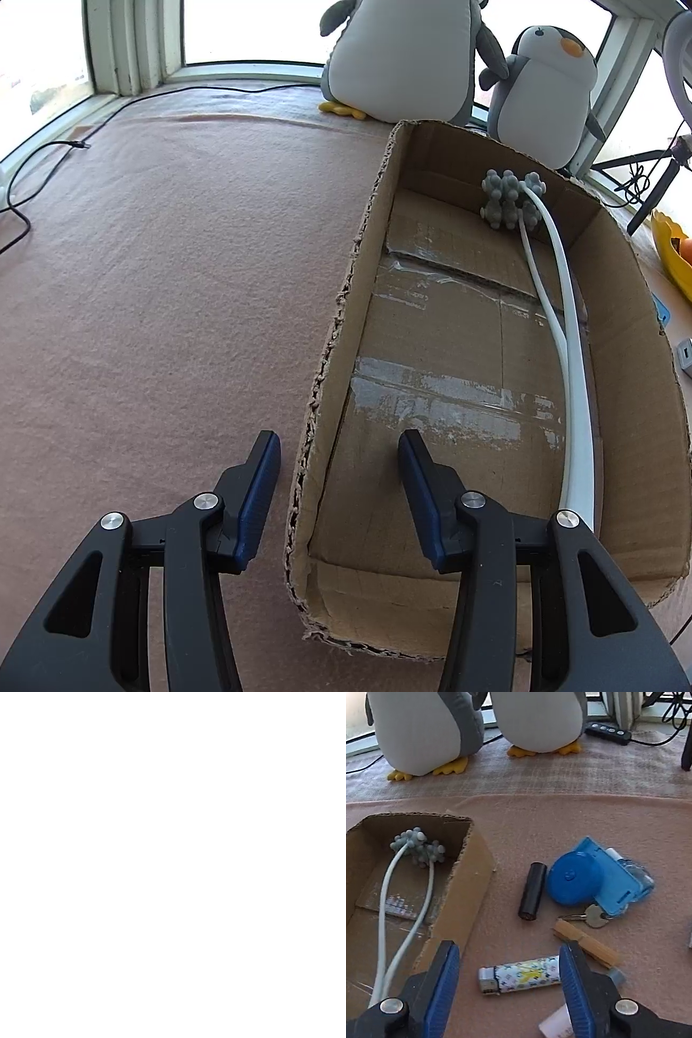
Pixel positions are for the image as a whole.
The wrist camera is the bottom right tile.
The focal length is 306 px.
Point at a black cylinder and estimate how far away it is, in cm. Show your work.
Position in the image: (532, 890)
Edges: (525, 920), (541, 862)
Size in the image = √((541 - 525)² + (920 - 862)²) = 60 px
Actual size ≈ 5.5 cm
Depth = focal length × actual size / size in the image = 306 × 5.5 / 60 = 28.1 cm
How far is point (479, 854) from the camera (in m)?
0.267
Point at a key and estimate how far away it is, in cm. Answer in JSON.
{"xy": [593, 920], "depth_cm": 24.5}
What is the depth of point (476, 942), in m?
0.265
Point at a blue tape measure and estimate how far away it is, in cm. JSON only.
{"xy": [586, 880], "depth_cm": 24.5}
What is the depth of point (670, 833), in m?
0.273
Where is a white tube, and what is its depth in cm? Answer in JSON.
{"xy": [556, 1026], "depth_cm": 19.0}
